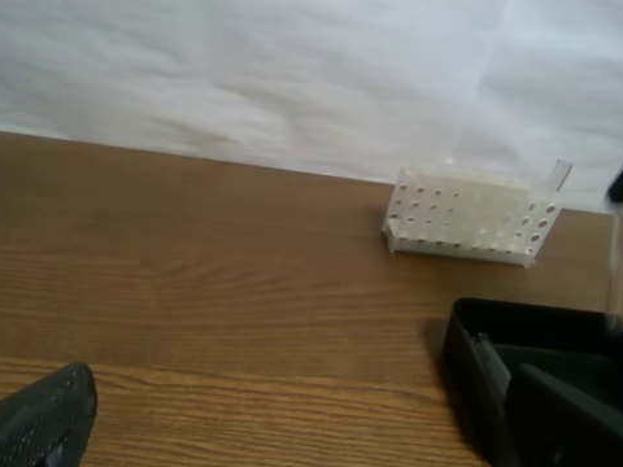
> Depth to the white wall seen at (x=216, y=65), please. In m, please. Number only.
0.548
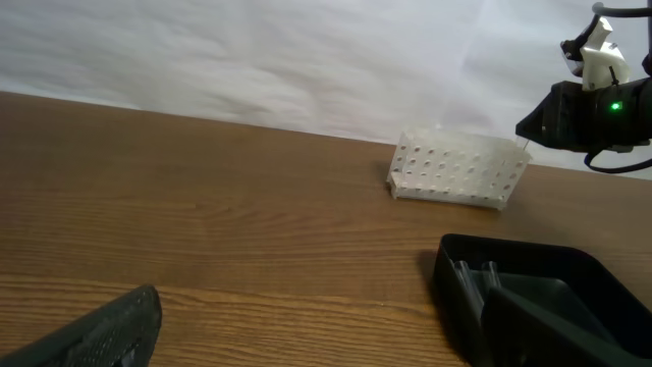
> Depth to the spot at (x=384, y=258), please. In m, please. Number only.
0.368
